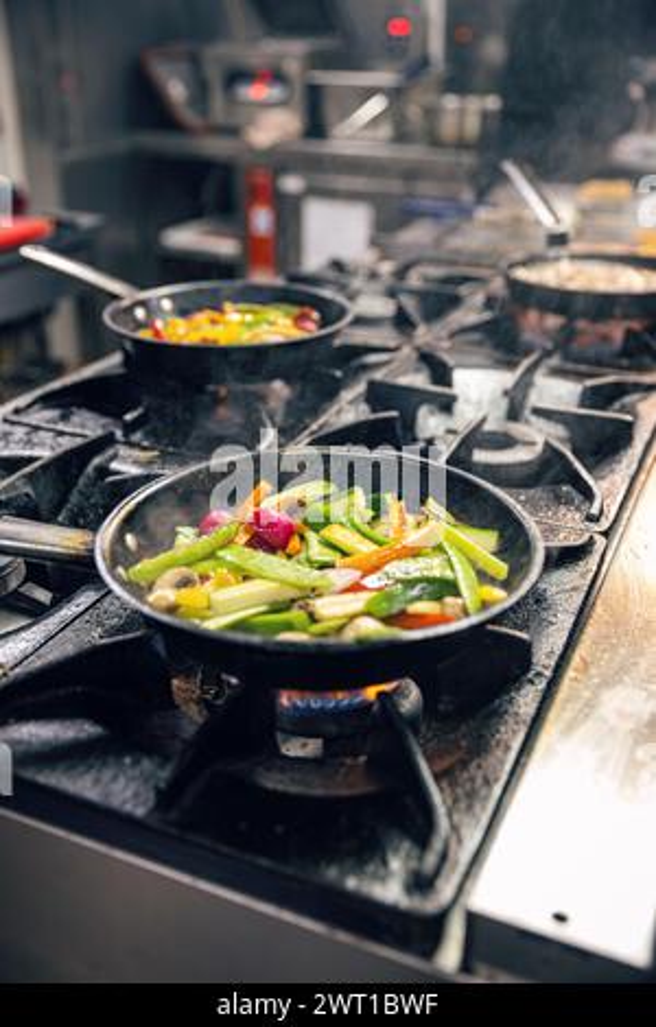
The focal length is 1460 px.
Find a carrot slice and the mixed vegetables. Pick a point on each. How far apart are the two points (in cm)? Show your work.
Carrot slice: pixel (379, 558), depth: about 106.5 cm
Mixed vegetables: pixel (326, 564), depth: about 106.6 cm
Difference in the image plane: about 3.9 cm
Depth difference = 106.6 - 106.5 = 0.1 cm
Straight-line distance = sqrt(difference in the image plane^2 + depth difference^2) = sqrt(3.9^2 + 0.1^2) = 3.9 cm
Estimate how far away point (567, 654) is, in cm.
106.8
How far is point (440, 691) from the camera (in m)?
1.038
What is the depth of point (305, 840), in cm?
95.2
